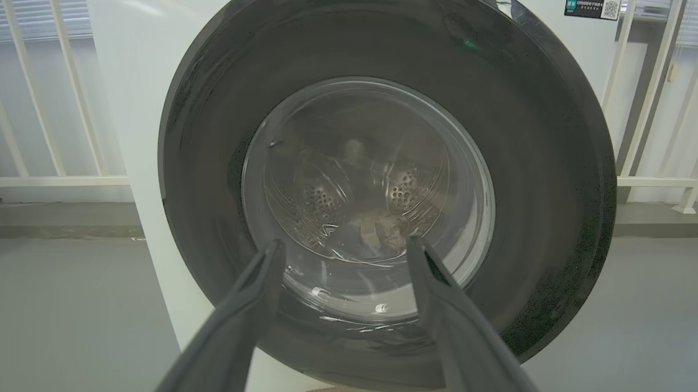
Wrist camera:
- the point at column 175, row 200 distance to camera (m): 0.35
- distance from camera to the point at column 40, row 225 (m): 1.04
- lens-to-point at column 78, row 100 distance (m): 0.88
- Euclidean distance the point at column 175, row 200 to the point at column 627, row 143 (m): 1.61
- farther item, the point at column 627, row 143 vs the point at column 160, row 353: point at column 627, row 143
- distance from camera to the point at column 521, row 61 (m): 0.23
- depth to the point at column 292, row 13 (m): 0.26
